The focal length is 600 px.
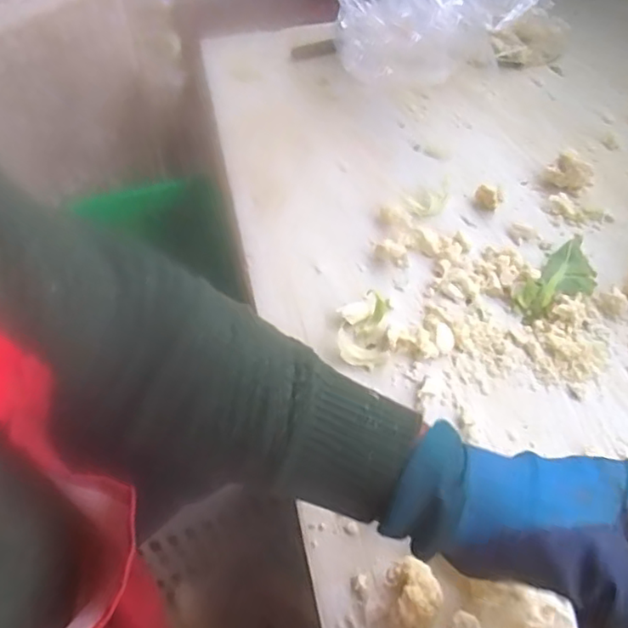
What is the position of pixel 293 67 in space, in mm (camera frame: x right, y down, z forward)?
(-42, -510, 1192)

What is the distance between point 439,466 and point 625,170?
2.241 ft

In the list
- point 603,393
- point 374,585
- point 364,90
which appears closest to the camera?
point 374,585

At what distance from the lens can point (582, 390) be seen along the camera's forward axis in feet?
1.886

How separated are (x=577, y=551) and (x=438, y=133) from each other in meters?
0.781

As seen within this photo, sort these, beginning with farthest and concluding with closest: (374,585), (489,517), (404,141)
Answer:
(404,141) → (374,585) → (489,517)

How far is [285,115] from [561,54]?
53.1 cm

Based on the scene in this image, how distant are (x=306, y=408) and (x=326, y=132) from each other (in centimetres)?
75.3

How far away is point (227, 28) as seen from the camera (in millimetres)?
1458

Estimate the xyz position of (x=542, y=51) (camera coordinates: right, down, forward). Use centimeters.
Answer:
(43.3, -49.7, 107.3)

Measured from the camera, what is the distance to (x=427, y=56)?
1040mm

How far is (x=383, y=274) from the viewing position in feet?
2.353

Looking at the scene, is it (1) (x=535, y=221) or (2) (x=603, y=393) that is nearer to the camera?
(2) (x=603, y=393)

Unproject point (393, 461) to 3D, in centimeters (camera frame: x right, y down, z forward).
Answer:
(4.3, 7.6, 33.3)

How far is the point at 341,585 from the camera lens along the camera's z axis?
469 millimetres

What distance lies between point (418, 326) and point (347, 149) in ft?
1.334

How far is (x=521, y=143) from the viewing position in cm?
91.4

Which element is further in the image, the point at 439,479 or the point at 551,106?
the point at 551,106

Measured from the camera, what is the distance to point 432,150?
0.929m

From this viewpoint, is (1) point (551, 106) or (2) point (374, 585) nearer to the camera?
(2) point (374, 585)

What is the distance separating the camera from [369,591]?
458 mm

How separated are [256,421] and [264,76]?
3.320ft

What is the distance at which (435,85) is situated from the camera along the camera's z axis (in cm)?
100.9
